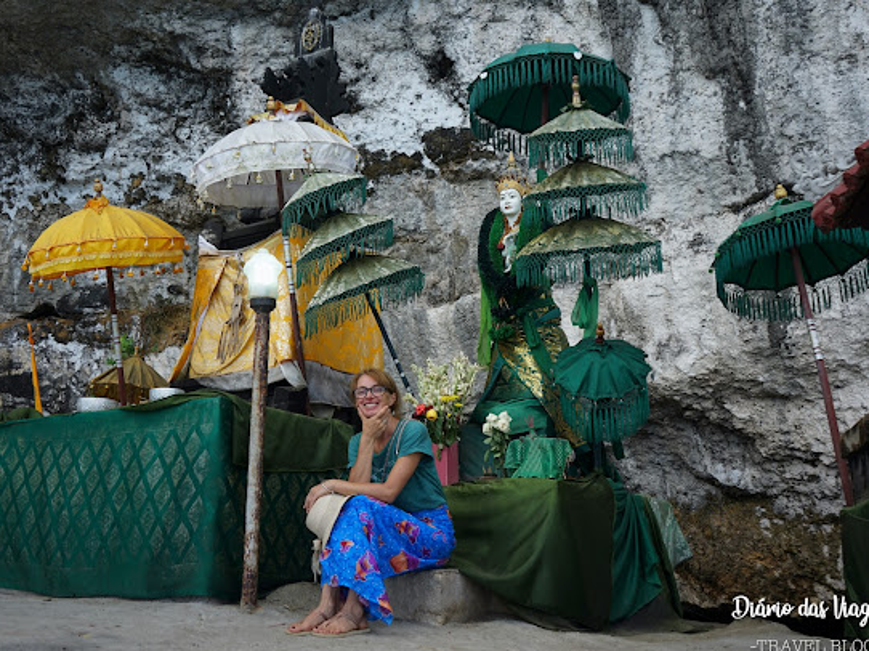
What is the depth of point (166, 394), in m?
6.008
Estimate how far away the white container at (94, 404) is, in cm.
629.7
